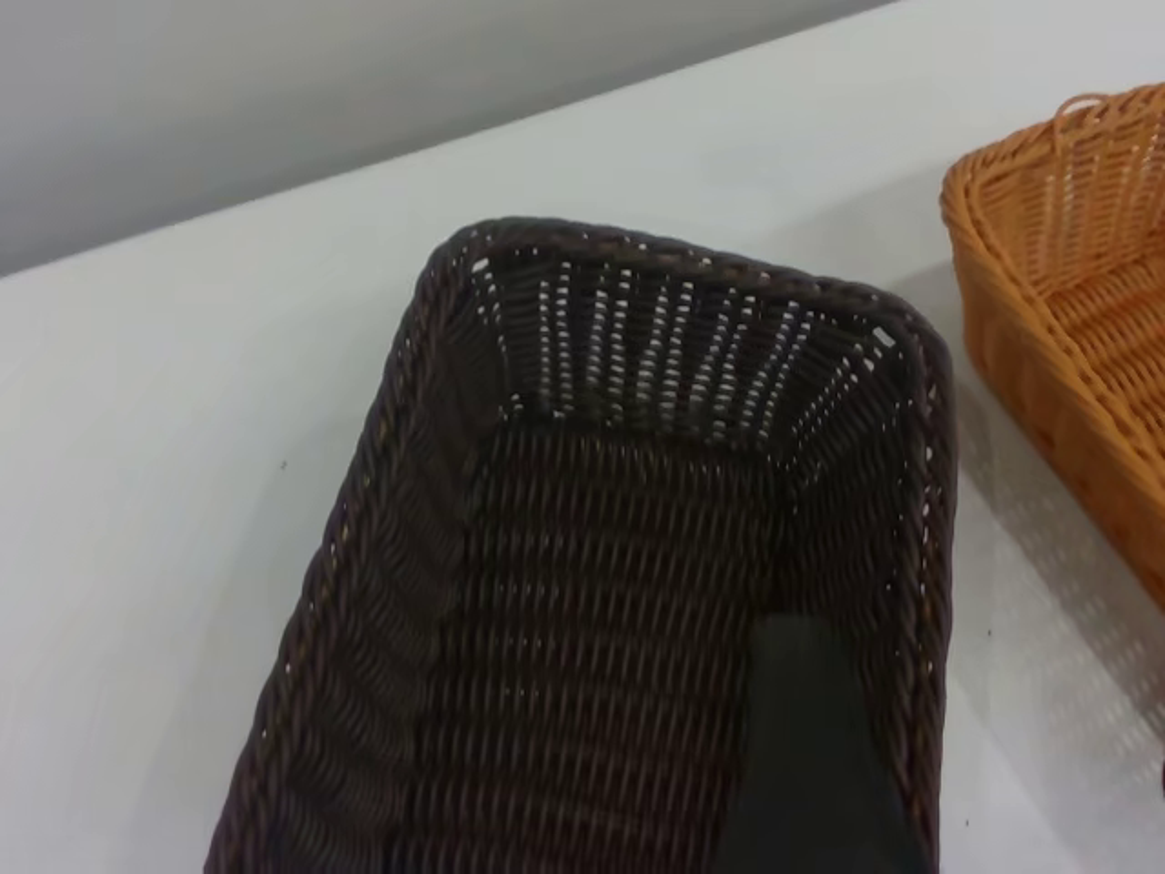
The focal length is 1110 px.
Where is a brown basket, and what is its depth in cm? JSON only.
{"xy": [641, 445], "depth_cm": 50.1}
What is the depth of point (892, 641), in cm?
37.2
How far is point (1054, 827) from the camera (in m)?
0.438
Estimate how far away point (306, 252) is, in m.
0.572
